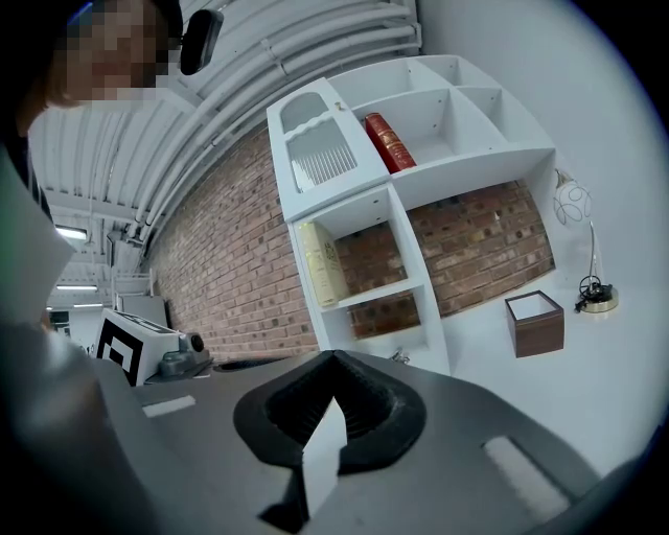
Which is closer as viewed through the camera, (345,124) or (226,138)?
(345,124)

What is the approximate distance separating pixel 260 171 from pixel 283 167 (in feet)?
2.17

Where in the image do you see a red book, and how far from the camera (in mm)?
[389, 143], 372 mm

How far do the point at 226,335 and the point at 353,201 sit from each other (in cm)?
117.6

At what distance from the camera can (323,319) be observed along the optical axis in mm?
395

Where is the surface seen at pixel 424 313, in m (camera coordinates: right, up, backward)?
(0.251, -0.126, -0.393)

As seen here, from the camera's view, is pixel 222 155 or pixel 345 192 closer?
pixel 345 192

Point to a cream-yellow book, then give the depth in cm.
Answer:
[322,263], 38.8 cm

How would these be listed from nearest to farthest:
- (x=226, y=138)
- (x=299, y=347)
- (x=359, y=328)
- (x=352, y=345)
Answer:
(x=352, y=345), (x=359, y=328), (x=299, y=347), (x=226, y=138)

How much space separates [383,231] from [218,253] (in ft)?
3.61

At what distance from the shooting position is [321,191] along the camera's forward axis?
391 mm

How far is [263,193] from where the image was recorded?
34.73 inches

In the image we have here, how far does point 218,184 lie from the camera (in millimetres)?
1077

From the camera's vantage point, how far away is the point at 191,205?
123.4 centimetres

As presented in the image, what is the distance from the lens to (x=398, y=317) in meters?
0.60

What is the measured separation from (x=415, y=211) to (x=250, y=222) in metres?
0.92

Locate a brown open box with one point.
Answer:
[534,321]

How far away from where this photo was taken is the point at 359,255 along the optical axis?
0.68 meters

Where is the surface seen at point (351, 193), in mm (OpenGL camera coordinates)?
(45, 190, -378)

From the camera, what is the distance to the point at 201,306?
3.479 ft
